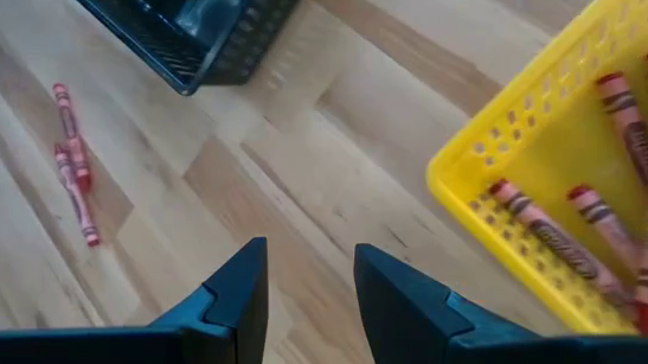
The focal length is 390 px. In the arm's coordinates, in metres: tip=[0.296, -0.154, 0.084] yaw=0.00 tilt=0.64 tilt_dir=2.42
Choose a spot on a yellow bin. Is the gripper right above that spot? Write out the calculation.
Yellow bin: pixel (562, 155)
Spot straight below the gripper: (397, 237)
Offset right in the picture ≈ 0.068 m
Offset up in the picture ≈ 0.036 m
Picture right, in the arm's axes = (cos(yaw), sin(yaw)) = (cos(0.00), sin(0.00)) = (1.000, 0.000)
Picture up, in the arm's axes = (-sin(yaw), cos(yaw)) = (0.000, 1.000)
Move = offset right × picture right + offset up × picture up = 0.068 × (1.000, 0.000) + 0.036 × (0.000, 1.000) = (0.068, 0.036) m
Target = tip + move = (0.296, -0.154) + (0.068, 0.036) = (0.364, -0.118) m
Distance to move = √(0.068² + 0.036²) = 0.077 m
Lined up (within 0.02 m)? 0.077 ≥ 0.02, so no
